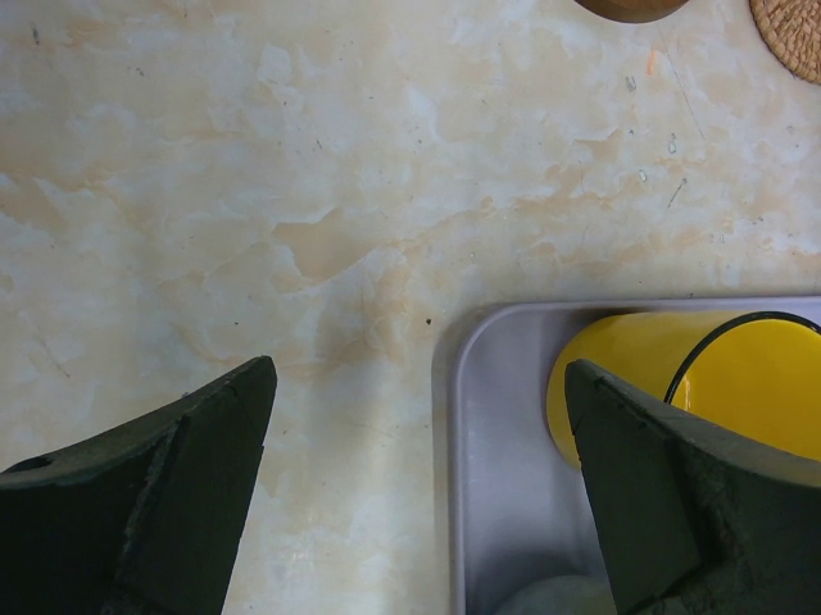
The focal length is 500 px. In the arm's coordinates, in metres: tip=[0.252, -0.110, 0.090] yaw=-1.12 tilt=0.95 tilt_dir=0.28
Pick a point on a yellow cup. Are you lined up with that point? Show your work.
Yellow cup: at (742, 370)
Where the gripper would land, going straight down: (381, 361)
Offset right in the image ≈ 0.150 m
Offset up in the image ≈ -0.005 m
Image right, in the arm's axes = (cos(yaw), sin(yaw)) = (cos(-1.12), sin(-1.12)) = (0.436, -0.900)
Image up, in the arm's axes = (-sin(yaw), cos(yaw)) = (0.900, 0.436)
Move = offset right * image right + offset up * image up = 0.150 * (0.436, -0.900) + (-0.005) * (0.900, 0.436) = (0.061, -0.137) m
New position = tip + move = (0.252, -0.110) + (0.061, -0.137) = (0.313, -0.247) m
Distance to move = sqrt(0.061^2 + (-0.137)^2) = 0.150 m
Lined up (within 0.02 m)? 0.150 >= 0.02, so no
